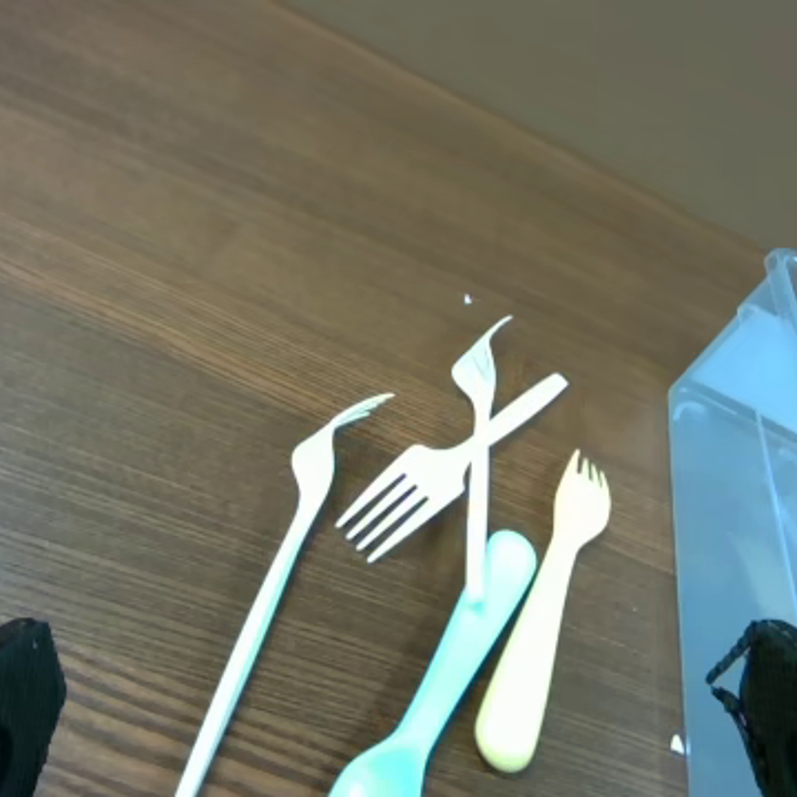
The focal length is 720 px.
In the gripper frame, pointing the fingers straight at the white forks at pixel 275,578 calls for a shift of 0.042 metres to the left and 0.087 metres down.
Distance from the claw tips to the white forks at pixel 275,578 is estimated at 0.153 metres.
